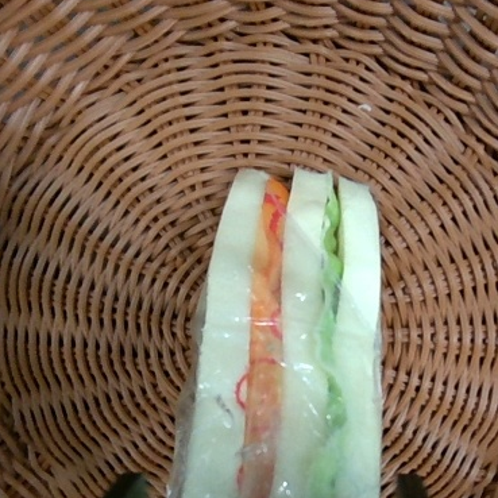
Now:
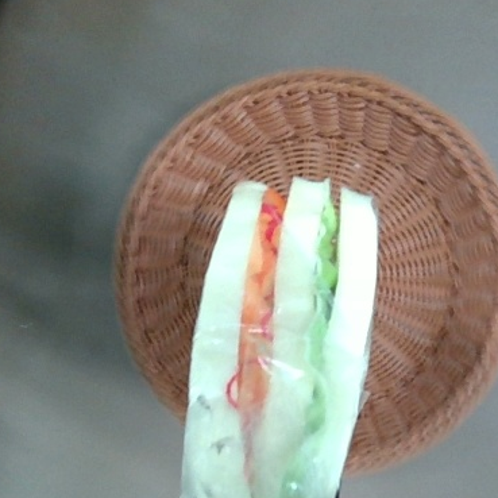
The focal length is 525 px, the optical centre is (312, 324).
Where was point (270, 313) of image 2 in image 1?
moved
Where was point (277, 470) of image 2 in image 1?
moved
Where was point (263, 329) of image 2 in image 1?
moved
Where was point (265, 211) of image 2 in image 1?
moved
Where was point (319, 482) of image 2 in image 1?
moved
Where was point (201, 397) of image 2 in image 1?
moved
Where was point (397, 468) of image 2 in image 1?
out of view
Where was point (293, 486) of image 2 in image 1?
moved
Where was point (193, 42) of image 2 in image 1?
out of view
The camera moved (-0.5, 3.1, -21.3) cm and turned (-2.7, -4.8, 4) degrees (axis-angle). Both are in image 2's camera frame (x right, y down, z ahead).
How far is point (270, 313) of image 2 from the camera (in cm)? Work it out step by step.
Same point in image 1: it moved, so can't triangulate
Depth by eye ≈ 12.4 cm
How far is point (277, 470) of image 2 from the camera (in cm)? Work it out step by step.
Same point in image 1: it moved, so can't triangulate
Depth by eye ≈ 11.3 cm
